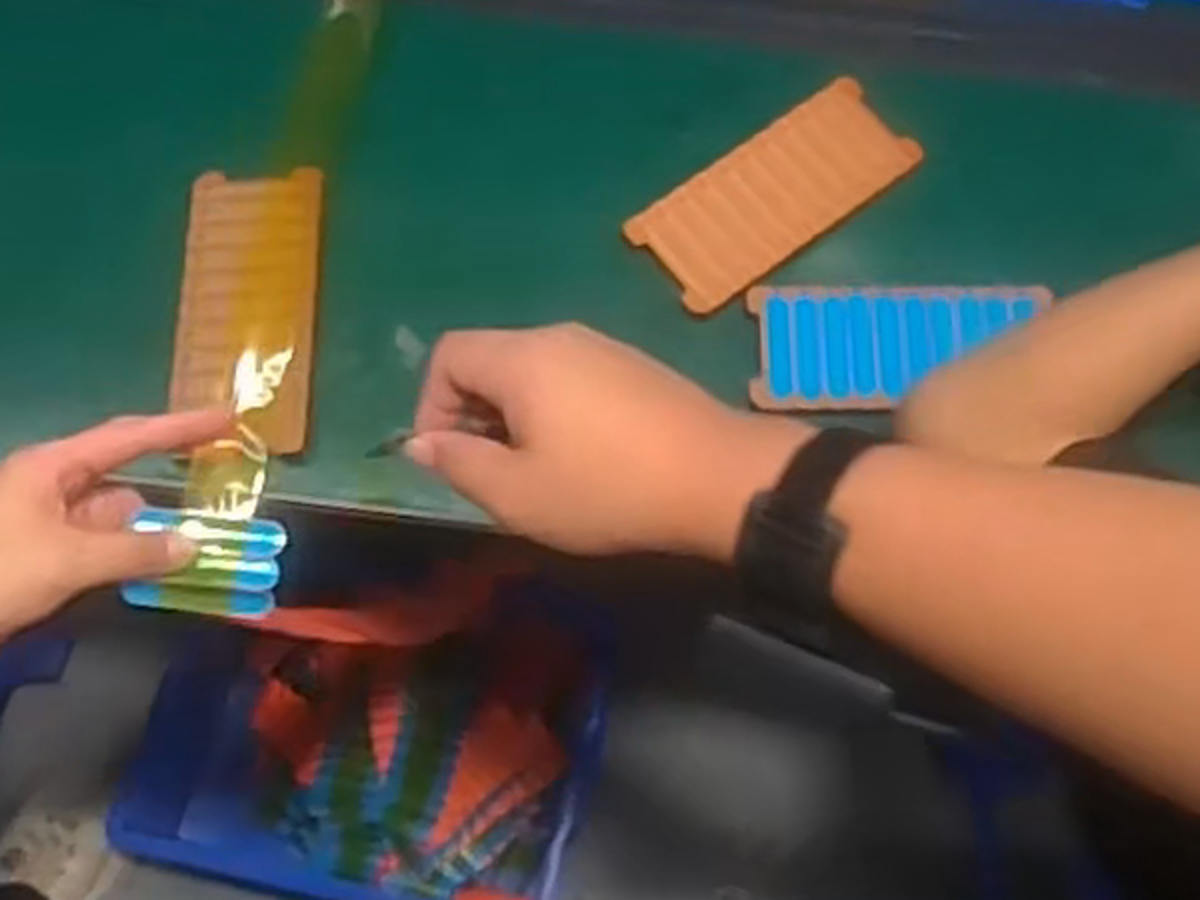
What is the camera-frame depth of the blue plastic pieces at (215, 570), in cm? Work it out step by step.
Opposite edges: (133, 526), (287, 544)
Actual span across the line of sight ≈ 6.8 cm
Span in the image = sqrt((287 - 133)^2 + (544 - 526)^2) = 155 px
Focal length ≈ 1350 px
Depth = focal length * actual span / span in the image = 1350 * 6.8 / 155 = 59.2 cm
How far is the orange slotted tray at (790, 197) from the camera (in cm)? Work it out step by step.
Opposite edges: (664, 271), (884, 120)
Actual span across the line of sight ≈ 16.1 cm
Span in the image = sqrt((884 - 664)^2 + (271 - 120)^2) = 267 px
Depth = focal length * actual span / span in the image = 1350 * 16.1 / 267 = 81.4 cm
